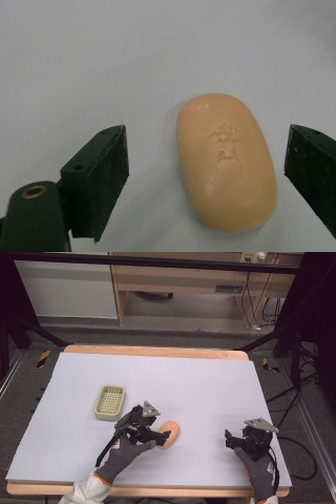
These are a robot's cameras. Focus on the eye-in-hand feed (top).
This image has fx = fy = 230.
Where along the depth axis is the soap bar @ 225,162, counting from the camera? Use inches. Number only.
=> 5.2
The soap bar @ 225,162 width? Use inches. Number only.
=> 2.2
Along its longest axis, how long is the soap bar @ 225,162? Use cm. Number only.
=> 8.7
